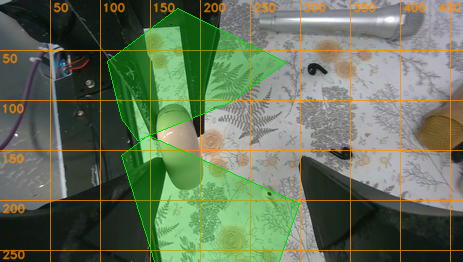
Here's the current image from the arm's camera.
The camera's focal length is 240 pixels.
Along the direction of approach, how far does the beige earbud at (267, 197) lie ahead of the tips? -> 2.5 in
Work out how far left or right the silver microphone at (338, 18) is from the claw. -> right: 6.3 in
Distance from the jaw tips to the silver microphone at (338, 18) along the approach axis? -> 10.9 in
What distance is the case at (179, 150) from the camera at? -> 5.2 in
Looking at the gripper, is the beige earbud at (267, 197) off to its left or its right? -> right
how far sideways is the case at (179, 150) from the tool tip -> left: 1.2 in
